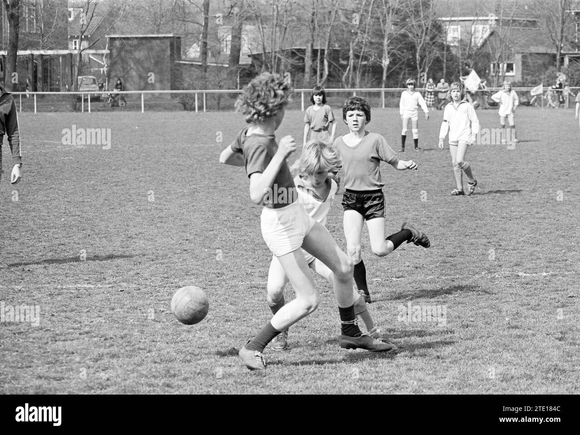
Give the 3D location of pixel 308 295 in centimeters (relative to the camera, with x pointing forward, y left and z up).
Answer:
(499, -12, -51)

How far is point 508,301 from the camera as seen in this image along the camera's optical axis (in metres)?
6.93

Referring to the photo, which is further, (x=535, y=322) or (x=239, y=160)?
(x=535, y=322)

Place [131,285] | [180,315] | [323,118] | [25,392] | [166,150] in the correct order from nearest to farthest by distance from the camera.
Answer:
[25,392]
[180,315]
[131,285]
[323,118]
[166,150]

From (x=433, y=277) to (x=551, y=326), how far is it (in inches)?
75.7

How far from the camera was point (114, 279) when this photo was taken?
7823mm

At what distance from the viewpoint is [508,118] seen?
24.5m

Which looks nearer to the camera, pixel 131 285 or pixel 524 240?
pixel 131 285

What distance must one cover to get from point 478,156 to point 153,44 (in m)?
32.5

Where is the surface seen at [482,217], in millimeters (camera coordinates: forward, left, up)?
(11422, -2909, -3)

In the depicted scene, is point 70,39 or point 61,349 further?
point 70,39

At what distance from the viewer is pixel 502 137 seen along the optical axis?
24050mm

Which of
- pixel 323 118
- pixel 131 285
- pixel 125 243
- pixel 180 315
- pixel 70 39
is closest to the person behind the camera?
pixel 180 315

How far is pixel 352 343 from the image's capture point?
537 cm

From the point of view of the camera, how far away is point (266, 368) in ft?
17.0

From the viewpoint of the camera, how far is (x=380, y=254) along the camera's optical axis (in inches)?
274

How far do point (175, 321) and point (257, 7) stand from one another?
4453 centimetres

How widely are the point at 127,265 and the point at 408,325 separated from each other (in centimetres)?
353

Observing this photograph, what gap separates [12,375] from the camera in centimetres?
494

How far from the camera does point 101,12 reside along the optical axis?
53121mm

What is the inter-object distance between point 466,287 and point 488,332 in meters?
1.55

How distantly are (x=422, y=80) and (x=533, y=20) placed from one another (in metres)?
17.4

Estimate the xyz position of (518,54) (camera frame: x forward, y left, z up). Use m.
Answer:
(61.39, -18.51, 13.26)
